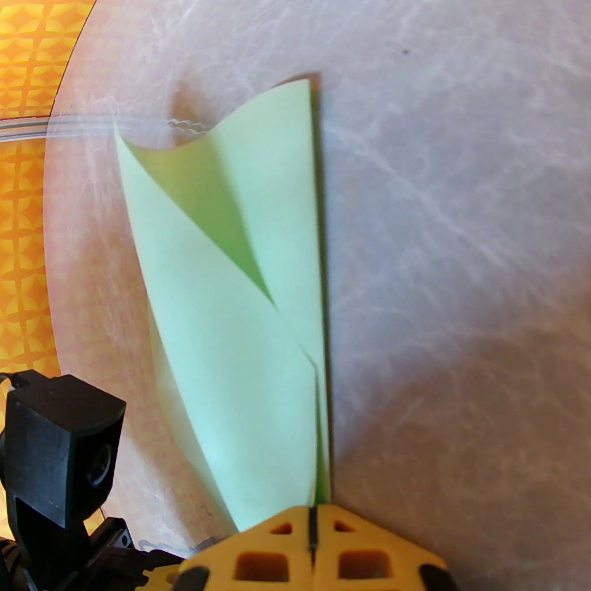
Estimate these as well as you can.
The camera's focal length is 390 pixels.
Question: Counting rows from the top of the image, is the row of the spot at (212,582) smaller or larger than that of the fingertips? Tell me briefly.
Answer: The row number is larger for the spot at (212,582).

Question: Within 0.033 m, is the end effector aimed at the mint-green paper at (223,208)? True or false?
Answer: False.

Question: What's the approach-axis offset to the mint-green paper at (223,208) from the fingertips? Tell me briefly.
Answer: 0.037 m.

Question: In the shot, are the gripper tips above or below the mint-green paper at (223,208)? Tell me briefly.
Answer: In the shot, the gripper tips are below the mint-green paper at (223,208).

